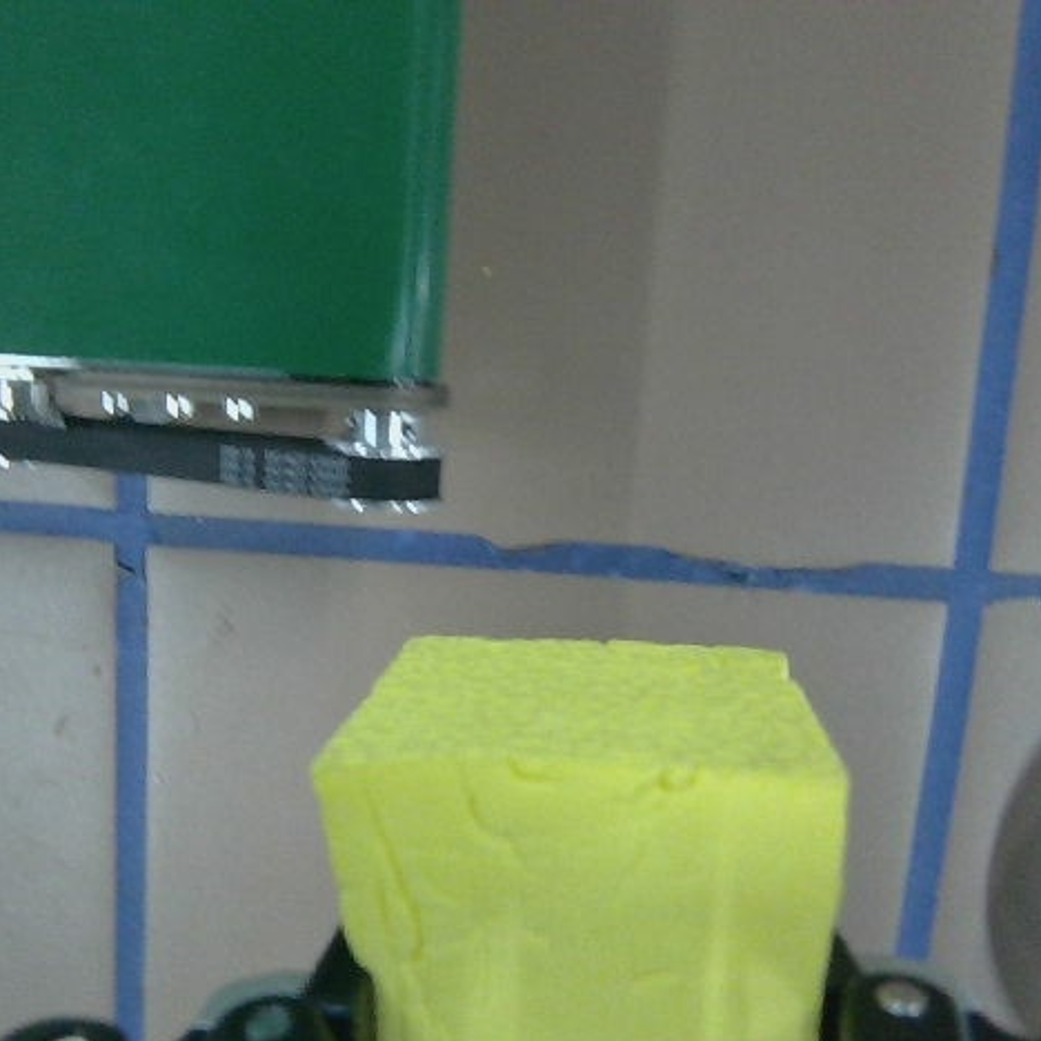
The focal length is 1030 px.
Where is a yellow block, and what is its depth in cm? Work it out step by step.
Position in the image: (588, 835)
Edges: (332, 853), (841, 853)
Span in pixels = 841 − 332 = 509 px
Physical span ≈ 6.0 cm
Distance = focal length × physical span ÷ span in pixels = 1030 × 6.0 ÷ 509 = 12.1 cm
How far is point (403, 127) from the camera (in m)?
0.216
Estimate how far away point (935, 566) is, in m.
0.289
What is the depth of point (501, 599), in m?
0.302
